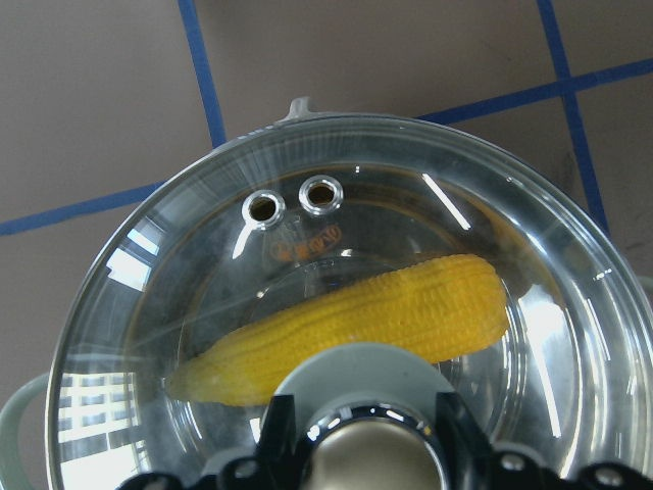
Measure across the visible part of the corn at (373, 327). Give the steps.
Real size ≈ 17.1 cm
Opposite edges: (166, 387), (503, 291)
Apparent size = sqrt((503 - 166)^2 + (387 - 291)^2) = 350 px
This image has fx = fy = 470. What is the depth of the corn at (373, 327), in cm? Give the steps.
Depth = focal length * real size / apparent size = 470 * 17.1 / 350 = 23.0 cm
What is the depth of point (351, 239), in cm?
23.6
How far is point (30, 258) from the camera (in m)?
0.317
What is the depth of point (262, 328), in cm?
23.3
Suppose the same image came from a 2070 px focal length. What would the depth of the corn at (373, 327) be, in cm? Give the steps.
Depth = focal length * real size / apparent size = 2070 * 17.1 / 350 = 101.1 cm
